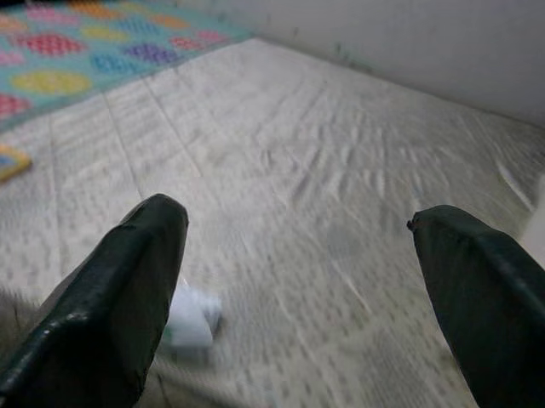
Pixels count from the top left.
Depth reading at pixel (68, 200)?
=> Around 0.447 m.
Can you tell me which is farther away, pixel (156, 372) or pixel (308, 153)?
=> Pixel (308, 153).
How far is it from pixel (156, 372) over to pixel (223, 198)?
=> Around 0.268 m.
